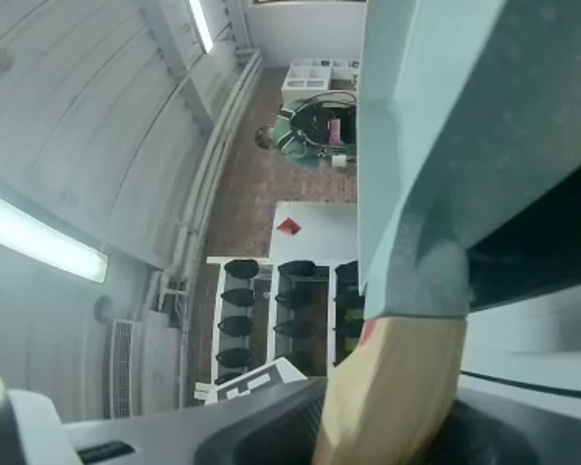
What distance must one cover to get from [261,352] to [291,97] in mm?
3197

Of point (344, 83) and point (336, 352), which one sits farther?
point (344, 83)

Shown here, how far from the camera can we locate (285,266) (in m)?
1.782

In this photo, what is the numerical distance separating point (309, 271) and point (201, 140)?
2.437 metres

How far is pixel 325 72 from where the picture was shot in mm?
3195

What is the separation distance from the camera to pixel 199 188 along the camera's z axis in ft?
8.875

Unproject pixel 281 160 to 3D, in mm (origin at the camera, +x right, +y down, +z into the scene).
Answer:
(-129, -913, 3082)

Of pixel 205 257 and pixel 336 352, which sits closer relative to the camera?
pixel 336 352

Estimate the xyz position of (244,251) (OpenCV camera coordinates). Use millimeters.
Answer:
(-506, 199, 2671)

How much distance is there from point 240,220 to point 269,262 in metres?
1.144

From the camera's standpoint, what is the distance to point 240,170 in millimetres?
3140

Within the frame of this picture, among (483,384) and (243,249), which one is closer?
(483,384)

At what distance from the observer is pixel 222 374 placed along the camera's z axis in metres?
1.561

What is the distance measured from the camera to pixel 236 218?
2857 millimetres

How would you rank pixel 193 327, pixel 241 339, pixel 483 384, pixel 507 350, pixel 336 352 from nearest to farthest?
pixel 507 350 → pixel 483 384 → pixel 336 352 → pixel 241 339 → pixel 193 327

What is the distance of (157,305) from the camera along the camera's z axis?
2136 millimetres

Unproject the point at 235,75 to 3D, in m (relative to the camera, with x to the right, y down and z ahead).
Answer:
(-0.991, -2.478, 3.616)

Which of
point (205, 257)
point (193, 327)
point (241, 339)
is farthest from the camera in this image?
point (205, 257)

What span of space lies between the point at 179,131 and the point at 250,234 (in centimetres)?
146.8

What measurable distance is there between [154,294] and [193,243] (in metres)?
0.647

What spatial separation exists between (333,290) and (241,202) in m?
1.734

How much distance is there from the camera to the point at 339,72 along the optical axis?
3.196 meters

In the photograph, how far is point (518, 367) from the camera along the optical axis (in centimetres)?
11.5
